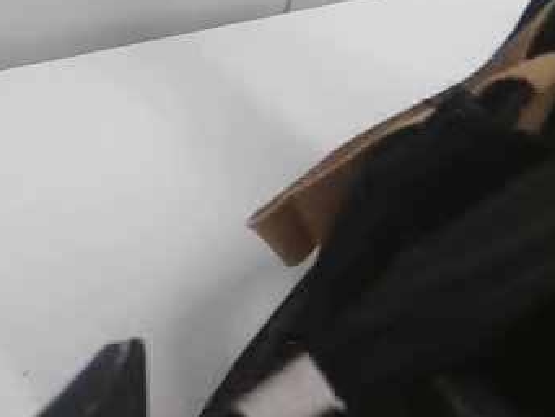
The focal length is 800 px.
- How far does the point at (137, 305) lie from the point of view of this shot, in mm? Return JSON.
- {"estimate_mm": 346}
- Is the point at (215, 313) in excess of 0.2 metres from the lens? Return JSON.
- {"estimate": true}
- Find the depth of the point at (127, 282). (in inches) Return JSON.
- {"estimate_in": 13.9}
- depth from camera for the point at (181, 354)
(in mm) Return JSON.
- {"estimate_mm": 338}
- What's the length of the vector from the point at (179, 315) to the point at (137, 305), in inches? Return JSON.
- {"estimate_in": 0.8}
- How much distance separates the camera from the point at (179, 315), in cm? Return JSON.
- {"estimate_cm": 35.1}
